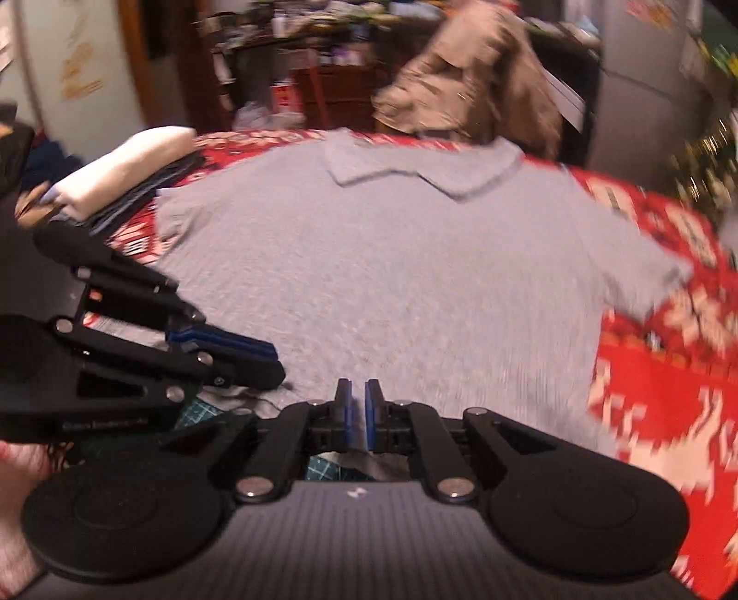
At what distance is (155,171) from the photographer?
0.41 metres

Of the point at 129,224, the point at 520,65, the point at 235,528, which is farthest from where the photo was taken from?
the point at 520,65

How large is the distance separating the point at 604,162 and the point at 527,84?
682 mm

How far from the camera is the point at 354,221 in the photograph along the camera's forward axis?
312 millimetres

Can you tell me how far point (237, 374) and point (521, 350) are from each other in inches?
6.68

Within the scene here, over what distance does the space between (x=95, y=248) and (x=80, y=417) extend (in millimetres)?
102

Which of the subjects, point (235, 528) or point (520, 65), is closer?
point (235, 528)

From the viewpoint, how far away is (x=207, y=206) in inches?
13.61

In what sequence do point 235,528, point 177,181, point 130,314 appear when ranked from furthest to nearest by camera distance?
point 177,181 → point 130,314 → point 235,528

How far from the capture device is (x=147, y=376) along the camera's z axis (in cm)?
11.8

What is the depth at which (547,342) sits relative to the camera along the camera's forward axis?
202 mm

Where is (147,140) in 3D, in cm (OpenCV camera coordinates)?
(-29.8, -23.4, 37.9)

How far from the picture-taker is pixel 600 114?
0.99 m

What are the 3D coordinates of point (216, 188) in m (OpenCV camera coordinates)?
(-0.176, -0.147, 0.385)

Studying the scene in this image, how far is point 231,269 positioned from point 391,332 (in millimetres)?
142

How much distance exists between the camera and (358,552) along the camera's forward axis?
0.129ft

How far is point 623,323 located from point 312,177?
36.5 cm

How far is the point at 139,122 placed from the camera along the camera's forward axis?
1.47 metres

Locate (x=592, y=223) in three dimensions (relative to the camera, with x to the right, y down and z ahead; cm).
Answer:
(27.1, -9.5, 31.8)

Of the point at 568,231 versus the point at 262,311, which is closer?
the point at 262,311

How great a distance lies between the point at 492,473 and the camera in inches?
2.47

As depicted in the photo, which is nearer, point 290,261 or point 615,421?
point 615,421

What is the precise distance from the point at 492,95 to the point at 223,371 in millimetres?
1015
